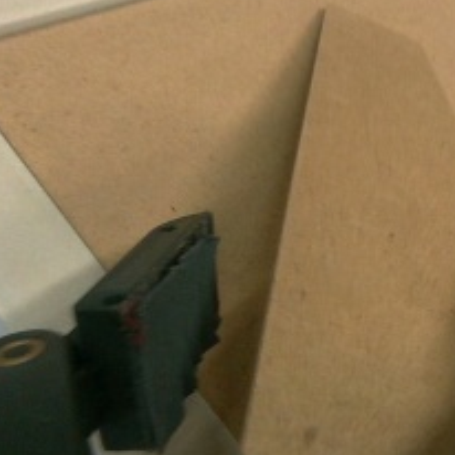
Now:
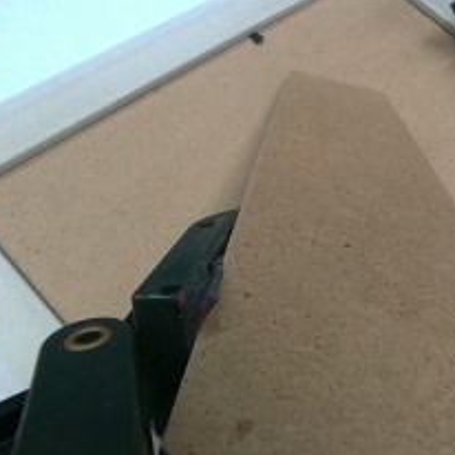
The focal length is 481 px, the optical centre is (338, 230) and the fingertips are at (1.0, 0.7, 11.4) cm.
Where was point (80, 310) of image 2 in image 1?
[82, 202]
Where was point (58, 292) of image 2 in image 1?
[56, 179]
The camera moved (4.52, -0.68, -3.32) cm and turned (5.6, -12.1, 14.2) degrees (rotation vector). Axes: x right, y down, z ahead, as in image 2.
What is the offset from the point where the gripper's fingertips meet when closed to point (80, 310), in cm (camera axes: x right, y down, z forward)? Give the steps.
Match in image 1: (82, 202)
Lens distortion: small
Without the rotation = (82, 202) rotated by (-5.6, 12.1, -14.2) degrees = (205, 296)
Shift in x = 205 - 80 = 125 px
Pixels from centre = 205 - 338 = -133 px
Depth = (focal length * move right - pixels from centre * move ahead) / shift = (481 * 4.52 - (-133) * (-3.32)) / 125 = (2174.12 - 441.56) / 125 = 1732.56 / 125 = 13.9 cm
Right of the camera = (x - centre x) * depth / focal length = (80 - 338) * 13.9 / 481 = -7.5 cm
Down from the camera = (y - centre y) * depth / focal length = (310 - 230) * 13.9 / 481 = 2.3 cm
From the fingertips = (right, down, depth) - fingertips = (-7.5, 2.3, 13.9) - (1.0, 0.7, 11.4) = (-8.5, 1.6, 2.5) cm
Is that point where the fingertips would close? no
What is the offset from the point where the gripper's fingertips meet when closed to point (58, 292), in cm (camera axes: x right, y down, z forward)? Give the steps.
Match in image 1: (56, 179)
Lens distortion: small
Without the rotation = (56, 179) rotated by (-5.6, 12.1, -14.2) degrees = (180, 281)
Shift in x = 180 - 58 = 122 px
Pixels from centre = 180 - 338 = -158 px
Depth = (focal length * move right - pixels from centre * move ahead) / shift = (481 * 4.52 - (-158) * (-3.32)) / 122 = (2174.12 - 524.56) / 122 = 1649.56 / 122 = 13.5 cm
Right of the camera = (x - centre x) * depth / focal length = (58 - 338) * 13.5 / 481 = -7.9 cm
Down from the camera = (y - centre y) * depth / focal length = (292 - 230) * 13.5 / 481 = 1.7 cm
From the fingertips = (right, down, depth) - fingertips = (-7.9, 1.7, 13.5) - (1.0, 0.7, 11.4) = (-8.9, 1.0, 2.1) cm
Is that point where the fingertips would close? no
